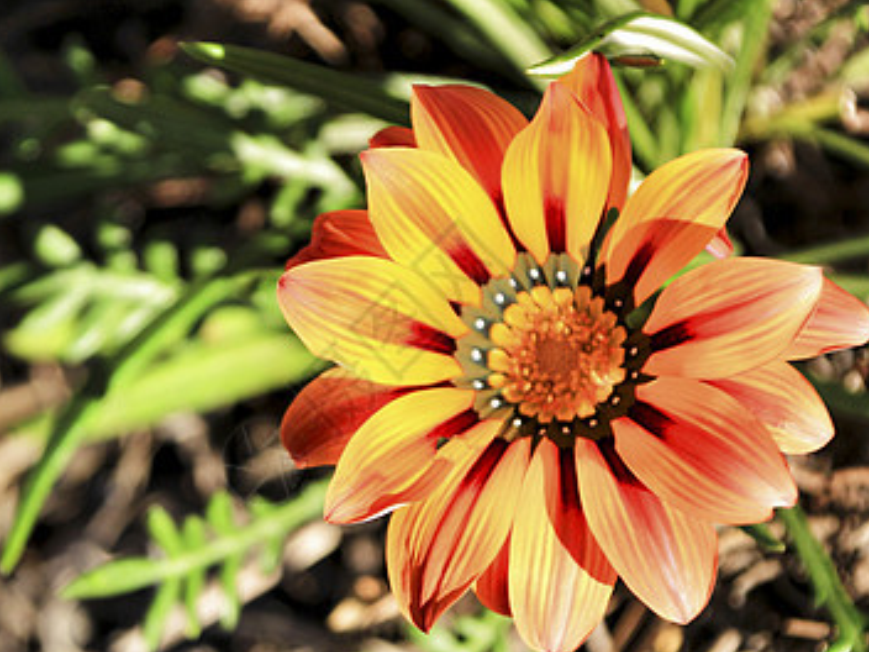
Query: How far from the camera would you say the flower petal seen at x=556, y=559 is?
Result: 18.5 centimetres
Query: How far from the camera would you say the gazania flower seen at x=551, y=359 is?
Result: 20.1 centimetres
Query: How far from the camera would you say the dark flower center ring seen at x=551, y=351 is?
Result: 20.2 centimetres
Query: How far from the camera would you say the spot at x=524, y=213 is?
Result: 19.0 centimetres
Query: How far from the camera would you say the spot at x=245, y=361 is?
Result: 30.4 centimetres
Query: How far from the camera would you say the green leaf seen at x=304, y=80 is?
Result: 22.2 centimetres
